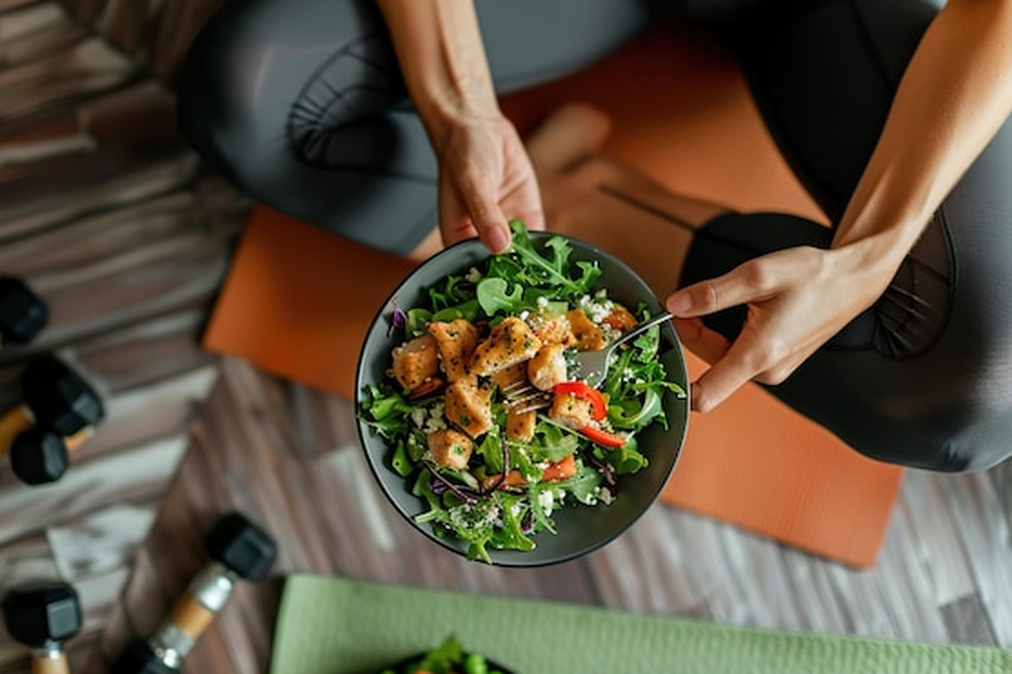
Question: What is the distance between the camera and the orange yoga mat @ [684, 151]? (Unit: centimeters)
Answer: 135.6

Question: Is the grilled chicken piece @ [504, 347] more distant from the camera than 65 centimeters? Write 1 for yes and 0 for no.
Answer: 1

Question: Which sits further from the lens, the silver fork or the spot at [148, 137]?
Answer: spot at [148, 137]

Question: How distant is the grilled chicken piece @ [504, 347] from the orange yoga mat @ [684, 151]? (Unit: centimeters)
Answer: 42.2

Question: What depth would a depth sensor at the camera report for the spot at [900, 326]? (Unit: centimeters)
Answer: 110.6

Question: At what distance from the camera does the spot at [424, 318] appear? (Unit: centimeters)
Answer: 105.9

